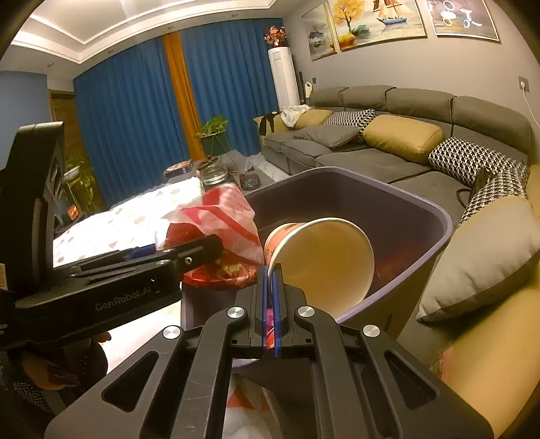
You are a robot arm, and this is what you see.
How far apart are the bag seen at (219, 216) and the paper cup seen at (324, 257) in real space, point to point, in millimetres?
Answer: Approx. 85 mm.
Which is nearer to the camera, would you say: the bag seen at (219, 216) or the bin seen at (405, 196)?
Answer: The bag.
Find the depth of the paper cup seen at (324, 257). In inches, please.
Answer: Approx. 6.2 in.
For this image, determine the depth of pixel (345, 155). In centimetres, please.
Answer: Approx. 131.1 cm.
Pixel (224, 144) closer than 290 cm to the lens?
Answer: Yes.
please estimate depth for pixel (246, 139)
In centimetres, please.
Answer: Approx. 314.6 cm.
